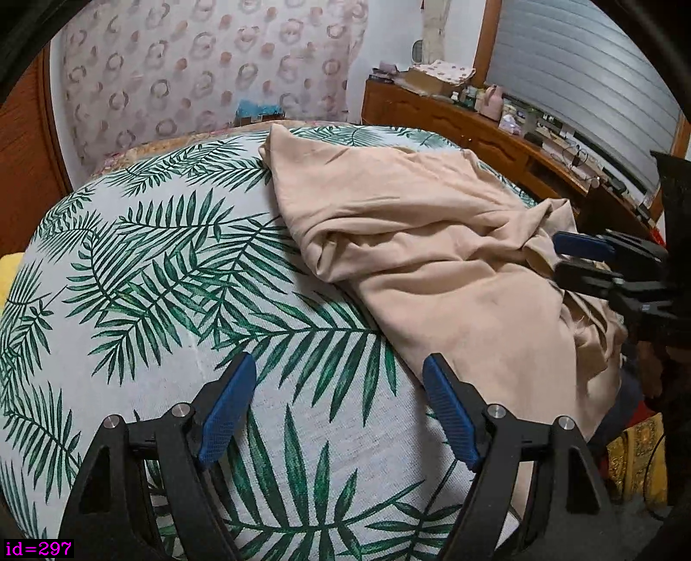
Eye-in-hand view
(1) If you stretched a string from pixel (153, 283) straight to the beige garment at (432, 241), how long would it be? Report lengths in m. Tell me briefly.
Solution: About 0.186 meters.
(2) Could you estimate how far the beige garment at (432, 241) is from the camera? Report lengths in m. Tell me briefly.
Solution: About 0.169 meters from the camera.
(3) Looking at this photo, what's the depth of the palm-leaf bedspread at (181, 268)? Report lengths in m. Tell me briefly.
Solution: Around 0.154 meters.
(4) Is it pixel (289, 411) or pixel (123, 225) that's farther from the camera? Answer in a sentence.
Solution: I think pixel (123, 225).
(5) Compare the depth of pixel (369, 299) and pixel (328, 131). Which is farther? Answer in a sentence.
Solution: Pixel (328, 131) is further.
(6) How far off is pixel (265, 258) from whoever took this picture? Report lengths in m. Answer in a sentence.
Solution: The camera is 0.169 meters from pixel (265, 258).
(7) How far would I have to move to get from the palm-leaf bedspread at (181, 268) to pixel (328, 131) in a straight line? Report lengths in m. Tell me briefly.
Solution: About 0.305 meters.
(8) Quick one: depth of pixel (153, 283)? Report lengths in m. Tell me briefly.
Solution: Approximately 0.143 meters.
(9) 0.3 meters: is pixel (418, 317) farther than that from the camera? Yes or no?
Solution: No.
